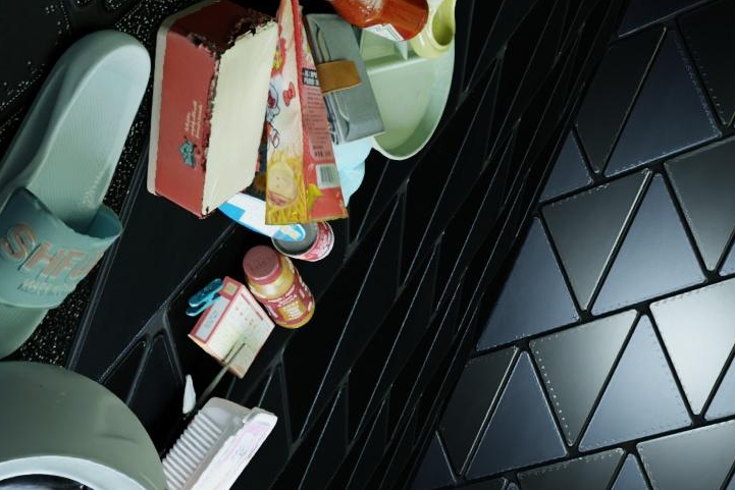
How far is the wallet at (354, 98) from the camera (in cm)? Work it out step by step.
Edges: (328, 13), (360, 140)
Physical size ≈ 12.9 cm
Size in the image = √((360 − 328)² + (140 − 13)²) = 131 px
Focal length ≈ 940 px
Depth = focal length × physical size ÷ size in the image = 940 × 12.9 ÷ 131 = 92.6 cm
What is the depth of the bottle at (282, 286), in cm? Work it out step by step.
Edges: (252, 247), (304, 325)
Physical size ≈ 10.8 cm
Size in the image = √((304 − 252)² + (325 − 247)²) = 94 px
Depth = focal length × physical size ÷ size in the image = 940 × 10.8 ÷ 94 = 108.0 cm
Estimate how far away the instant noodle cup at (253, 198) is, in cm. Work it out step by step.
Edges: (235, 195), (303, 240)
Physical size ≈ 8.0 cm
Size in the image = √((303 − 235)² + (240 − 195)²) = 82 px
Depth = focal length × physical size ÷ size in the image = 940 × 8.0 ÷ 82 = 91.7 cm
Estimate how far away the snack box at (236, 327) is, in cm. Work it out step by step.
Edges: (252, 295), (213, 358)
Physical size ≈ 8.5 cm
Size in the image = √((252 − 213)² + (358 − 295)²) = 74 px
Depth = focal length × physical size ÷ size in the image = 940 × 8.5 ÷ 74 = 108.0 cm
